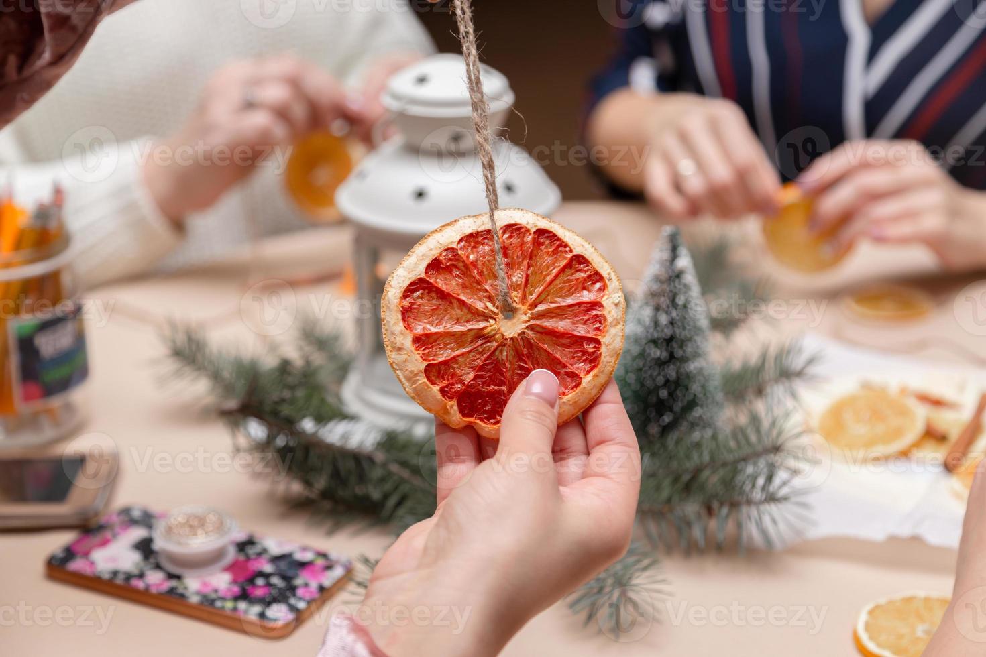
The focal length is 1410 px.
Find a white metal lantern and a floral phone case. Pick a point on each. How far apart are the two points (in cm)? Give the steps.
White metal lantern: pixel (424, 202), depth ≈ 79.8 cm
Floral phone case: pixel (215, 596), depth ≈ 70.4 cm
Difference in the image plane ≈ 22.9 cm
Depth difference = 79.8 − 70.4 = 9.4 cm
Distance = √(difference in the image plane² + depth difference²) = √(22.9² + 9.4²) = 24.8 cm
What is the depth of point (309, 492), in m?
0.79
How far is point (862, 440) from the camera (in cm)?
83.1
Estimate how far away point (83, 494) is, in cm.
77.8
